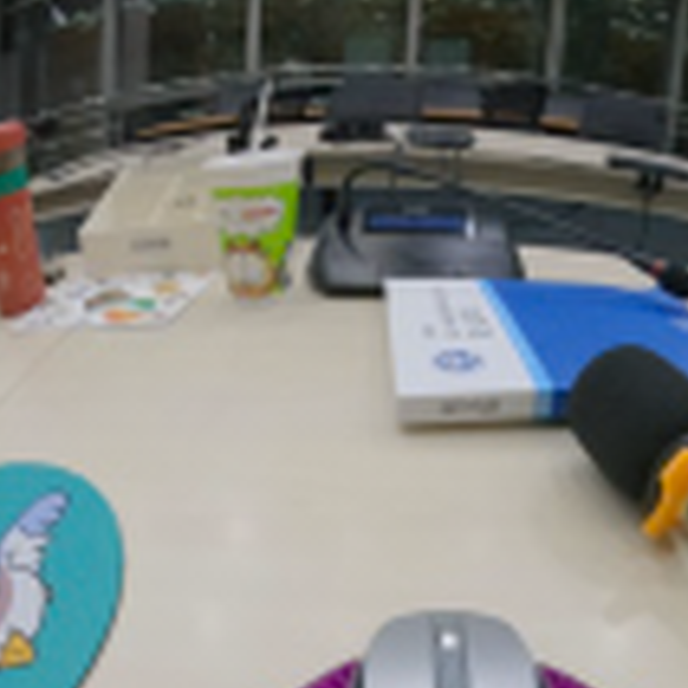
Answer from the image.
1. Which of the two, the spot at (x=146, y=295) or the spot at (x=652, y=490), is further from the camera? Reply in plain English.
When the spot at (x=146, y=295) and the spot at (x=652, y=490) are compared by camera distance, the farther is the spot at (x=146, y=295).
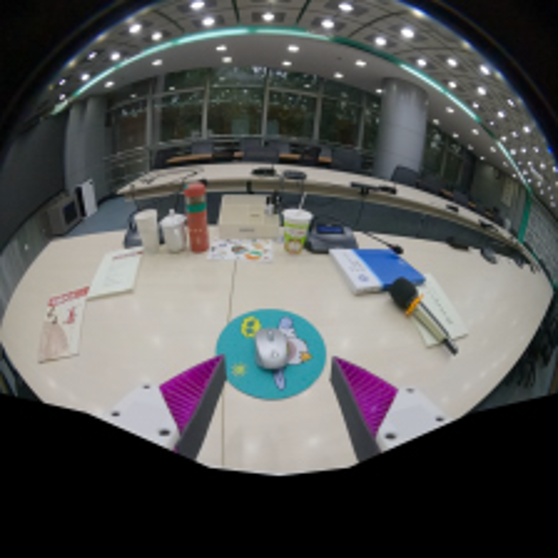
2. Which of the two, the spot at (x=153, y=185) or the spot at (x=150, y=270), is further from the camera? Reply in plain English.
When the spot at (x=153, y=185) and the spot at (x=150, y=270) are compared by camera distance, the farther is the spot at (x=153, y=185).
